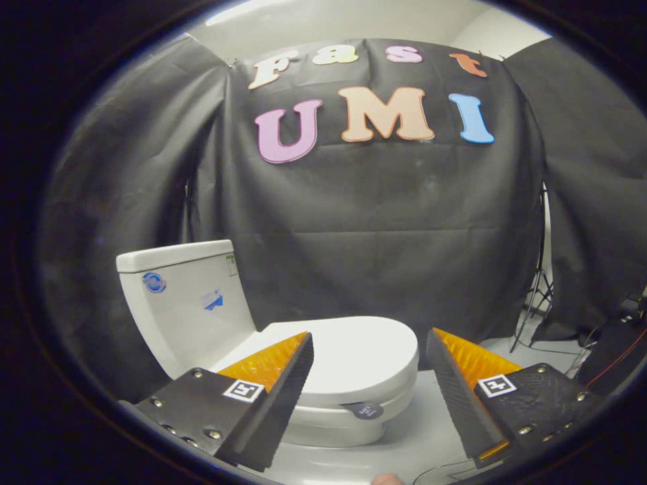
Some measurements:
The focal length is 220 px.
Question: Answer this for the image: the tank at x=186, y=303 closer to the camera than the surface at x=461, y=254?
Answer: yes

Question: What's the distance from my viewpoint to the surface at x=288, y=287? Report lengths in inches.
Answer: approximately 35.3 inches

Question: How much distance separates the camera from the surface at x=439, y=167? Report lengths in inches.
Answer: approximately 27.6 inches

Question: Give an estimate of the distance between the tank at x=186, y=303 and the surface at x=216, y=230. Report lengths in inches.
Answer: approximately 21.1 inches

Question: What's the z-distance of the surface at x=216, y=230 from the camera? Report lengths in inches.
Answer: approximately 34.9 inches

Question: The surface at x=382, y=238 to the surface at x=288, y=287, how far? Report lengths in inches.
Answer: approximately 17.5 inches

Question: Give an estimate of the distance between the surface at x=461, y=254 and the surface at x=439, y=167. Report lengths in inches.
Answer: approximately 15.4 inches

